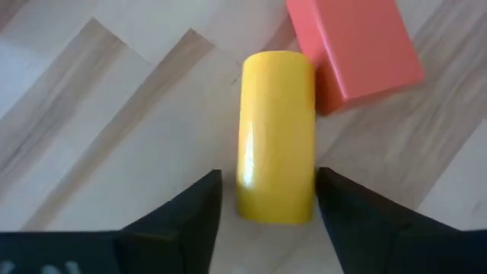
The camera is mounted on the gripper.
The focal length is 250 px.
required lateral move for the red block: Right
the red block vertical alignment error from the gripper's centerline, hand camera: Up by 5.7 cm
